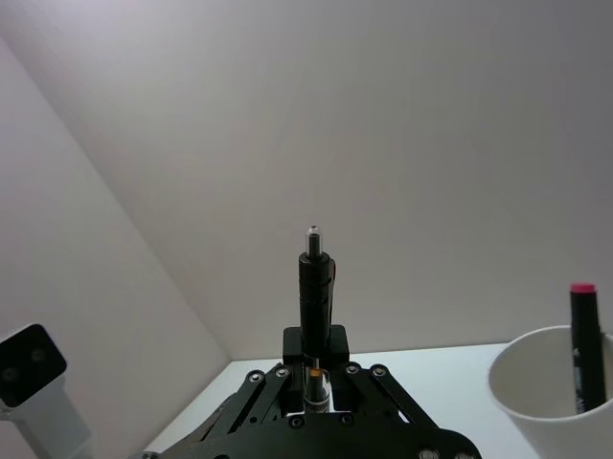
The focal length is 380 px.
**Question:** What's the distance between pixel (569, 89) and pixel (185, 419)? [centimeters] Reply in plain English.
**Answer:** Approximately 75.2 centimetres.

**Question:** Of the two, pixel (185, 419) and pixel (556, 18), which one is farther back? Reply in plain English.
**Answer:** Pixel (185, 419) is more distant.

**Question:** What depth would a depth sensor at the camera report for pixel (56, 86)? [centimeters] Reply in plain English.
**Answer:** The depth is 70.6 centimetres.

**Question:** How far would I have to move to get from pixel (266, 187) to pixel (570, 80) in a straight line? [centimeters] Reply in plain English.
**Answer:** I'd say 37.3 centimetres.

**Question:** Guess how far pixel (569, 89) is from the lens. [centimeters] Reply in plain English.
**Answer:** 30.6 centimetres, roughly.

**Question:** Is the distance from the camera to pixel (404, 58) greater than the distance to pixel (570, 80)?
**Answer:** Yep

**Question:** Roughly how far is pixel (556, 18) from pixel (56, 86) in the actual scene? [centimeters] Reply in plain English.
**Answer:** Approximately 79.2 centimetres.

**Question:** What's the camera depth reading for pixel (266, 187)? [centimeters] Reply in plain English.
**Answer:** I'd say 55.2 centimetres.

